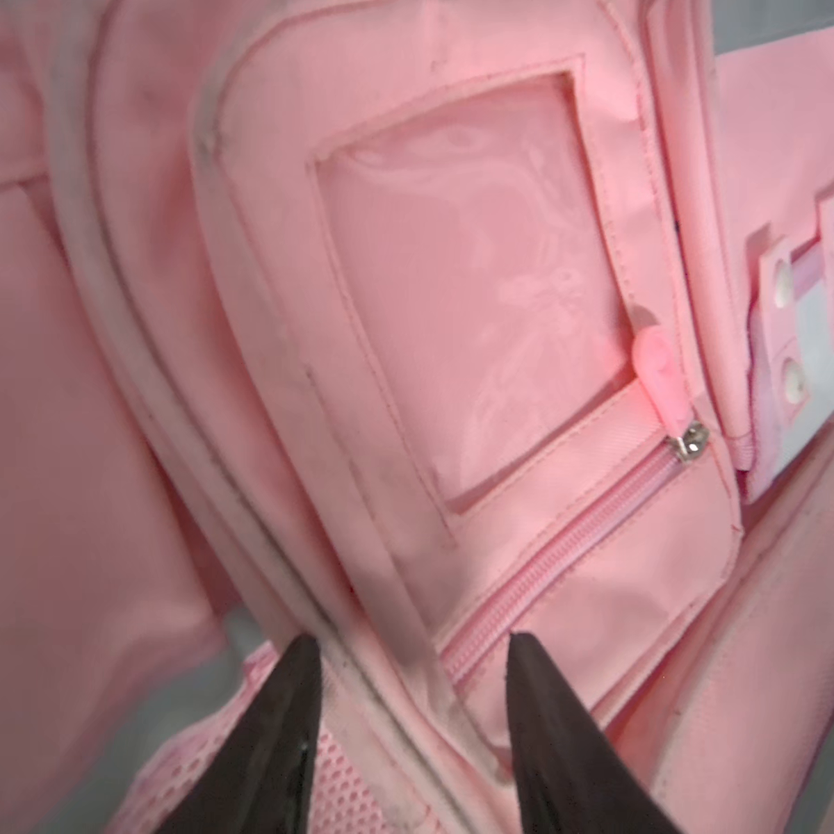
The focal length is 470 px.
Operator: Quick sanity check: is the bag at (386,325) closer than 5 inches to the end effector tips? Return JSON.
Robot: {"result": true}
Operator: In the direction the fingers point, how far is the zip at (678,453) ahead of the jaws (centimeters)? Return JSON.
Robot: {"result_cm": 5.3}
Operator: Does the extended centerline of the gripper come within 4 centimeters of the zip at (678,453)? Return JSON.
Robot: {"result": false}
